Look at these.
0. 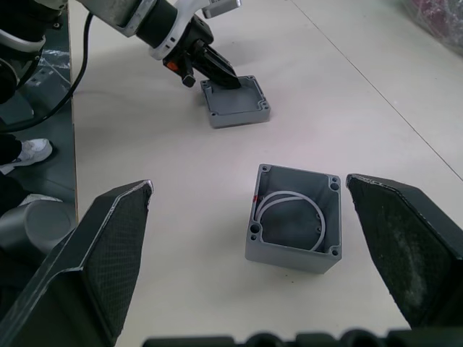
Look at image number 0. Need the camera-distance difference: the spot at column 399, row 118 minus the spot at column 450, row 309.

296 mm

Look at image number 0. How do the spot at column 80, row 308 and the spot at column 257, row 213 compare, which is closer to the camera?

the spot at column 80, row 308

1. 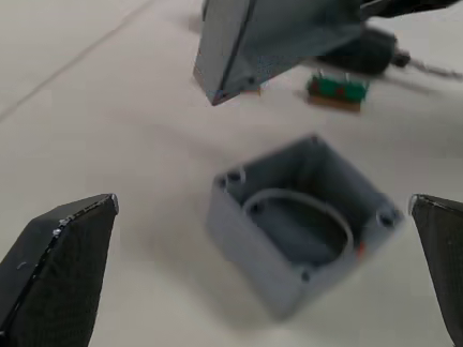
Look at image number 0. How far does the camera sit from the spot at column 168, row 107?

356 mm

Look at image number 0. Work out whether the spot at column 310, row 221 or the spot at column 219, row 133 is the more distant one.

the spot at column 219, row 133

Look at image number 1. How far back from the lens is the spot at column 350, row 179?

234 mm

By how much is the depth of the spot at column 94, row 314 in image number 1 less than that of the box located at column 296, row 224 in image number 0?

165 mm

